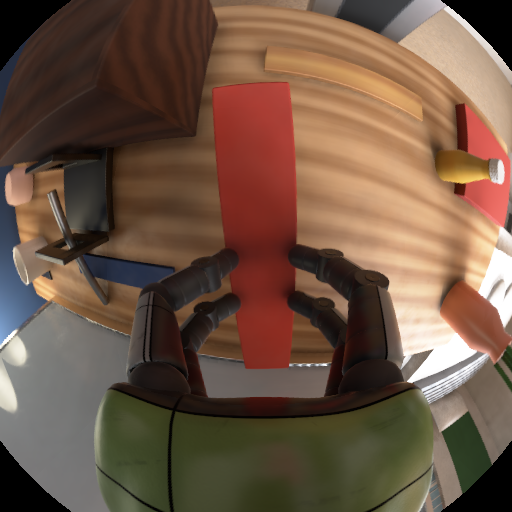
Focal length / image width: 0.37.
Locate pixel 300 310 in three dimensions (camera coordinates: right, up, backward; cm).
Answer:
(3.1, -3.8, -12.7)

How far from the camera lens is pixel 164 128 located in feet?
0.522

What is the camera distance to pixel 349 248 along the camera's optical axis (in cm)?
26.2

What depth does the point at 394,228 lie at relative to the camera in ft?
0.806

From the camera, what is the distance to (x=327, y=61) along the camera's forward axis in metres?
0.149

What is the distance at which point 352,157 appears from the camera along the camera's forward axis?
213mm

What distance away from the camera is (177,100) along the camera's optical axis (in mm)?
136

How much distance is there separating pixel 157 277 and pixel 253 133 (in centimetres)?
26.8

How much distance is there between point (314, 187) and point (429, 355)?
39.48 inches

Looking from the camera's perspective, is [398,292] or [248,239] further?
[398,292]

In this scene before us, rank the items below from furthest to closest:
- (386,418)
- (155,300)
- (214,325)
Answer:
(214,325) > (155,300) > (386,418)

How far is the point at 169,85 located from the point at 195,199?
0.155 metres

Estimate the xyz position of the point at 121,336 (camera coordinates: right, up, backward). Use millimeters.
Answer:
(-296, -177, -319)

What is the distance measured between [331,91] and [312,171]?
0.128m

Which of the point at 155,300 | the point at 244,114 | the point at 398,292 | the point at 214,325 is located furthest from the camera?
the point at 398,292

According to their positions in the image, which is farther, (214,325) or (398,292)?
(398,292)

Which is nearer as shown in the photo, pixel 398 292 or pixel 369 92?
pixel 369 92

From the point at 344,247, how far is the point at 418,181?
0.178 meters

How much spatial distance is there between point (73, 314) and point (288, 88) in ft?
2.022

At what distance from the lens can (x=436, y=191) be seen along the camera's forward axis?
0.699 ft

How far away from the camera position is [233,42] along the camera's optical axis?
0.485 feet

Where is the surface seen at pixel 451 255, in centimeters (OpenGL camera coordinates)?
(42.2, 0.1, -25.4)

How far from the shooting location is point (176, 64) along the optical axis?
10.5 cm
